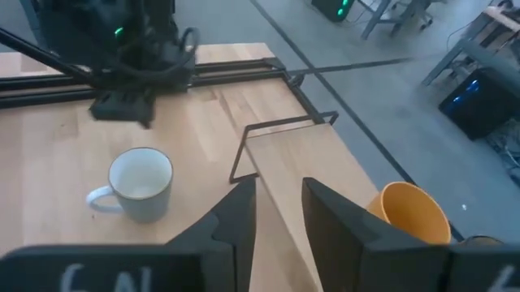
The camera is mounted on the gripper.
Question: Give the along-axis distance from the fingertip plane to the orange cup. I need it in cm. Just the number.
Answer: 18.9

Question: Could you tell me the side and height adjustment to line the gripper up with the orange cup, in cm?
Answer: 17.3 to the right, 13.6 down

